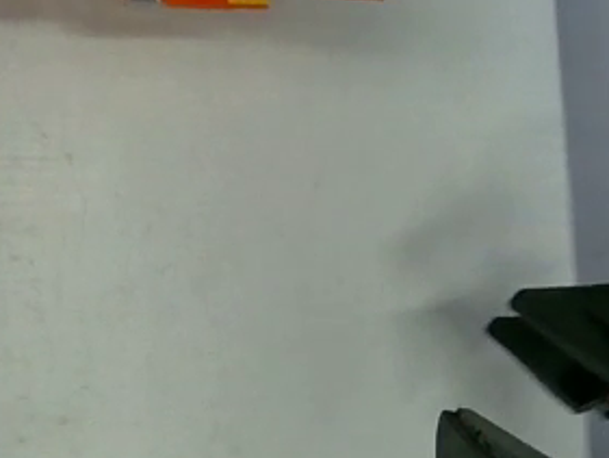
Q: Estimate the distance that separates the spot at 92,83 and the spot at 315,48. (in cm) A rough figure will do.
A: About 18 cm.
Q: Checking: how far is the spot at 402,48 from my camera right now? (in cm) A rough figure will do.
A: That's 62 cm.
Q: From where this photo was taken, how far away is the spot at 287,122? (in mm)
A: Somewhere near 520 mm.
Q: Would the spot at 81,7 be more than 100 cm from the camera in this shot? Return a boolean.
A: false
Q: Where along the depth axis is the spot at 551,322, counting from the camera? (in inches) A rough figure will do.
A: Close to 20 in.
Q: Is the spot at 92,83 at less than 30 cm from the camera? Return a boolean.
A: false
